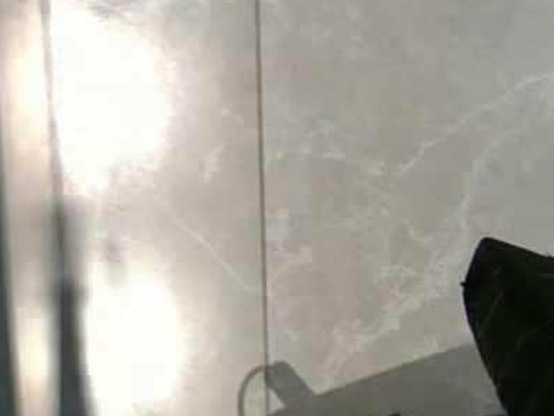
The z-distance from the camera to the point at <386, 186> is 34 inches.
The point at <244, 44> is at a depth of 32 inches.
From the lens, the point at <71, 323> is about 31 inches away.
